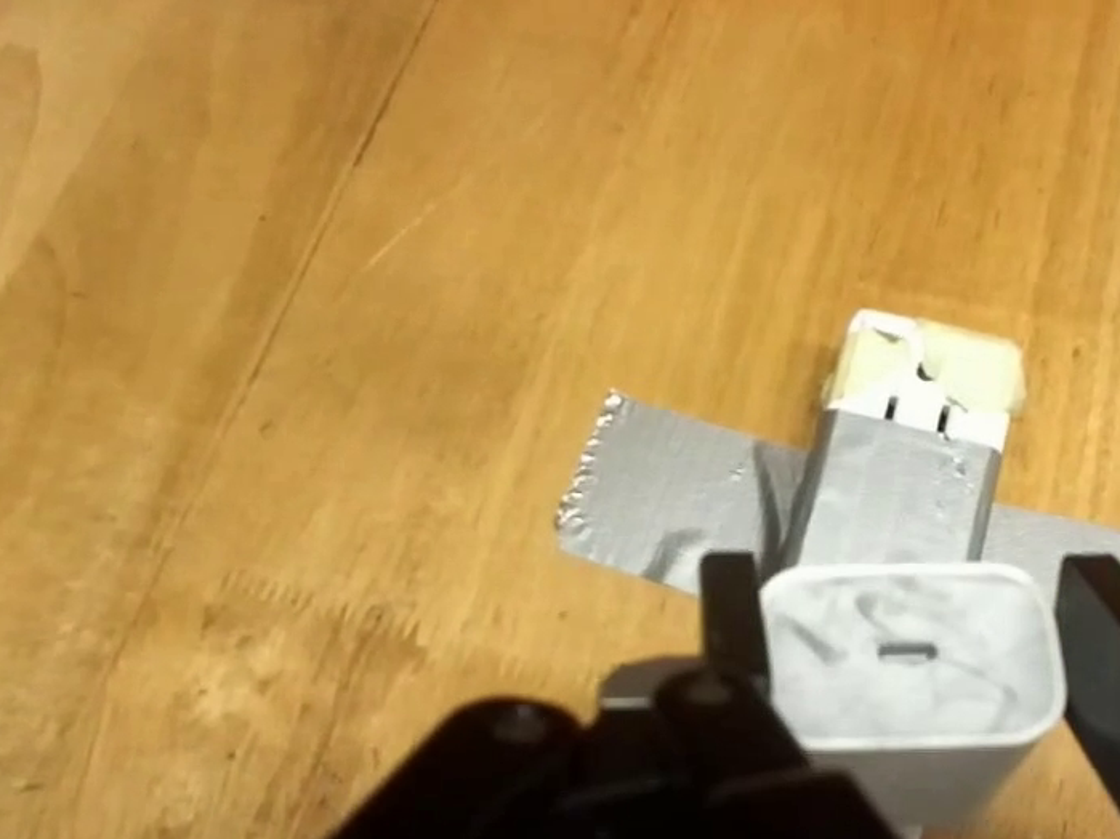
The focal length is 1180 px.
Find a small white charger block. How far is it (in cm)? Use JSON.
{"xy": [907, 703], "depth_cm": 15.9}
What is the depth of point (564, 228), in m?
0.337
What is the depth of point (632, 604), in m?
0.297
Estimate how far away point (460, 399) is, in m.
0.318
